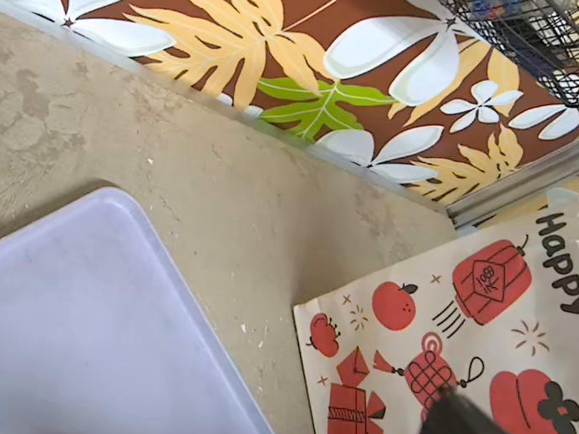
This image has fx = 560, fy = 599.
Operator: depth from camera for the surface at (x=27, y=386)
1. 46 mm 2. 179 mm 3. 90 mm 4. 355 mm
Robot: 4
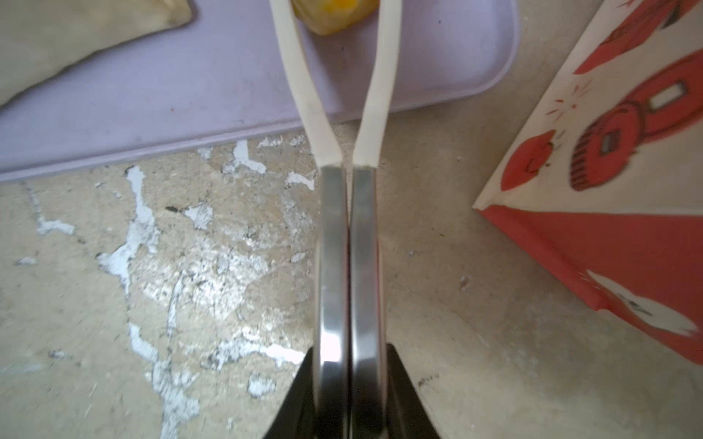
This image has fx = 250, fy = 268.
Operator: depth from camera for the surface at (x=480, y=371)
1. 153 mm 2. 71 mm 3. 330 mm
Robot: 1
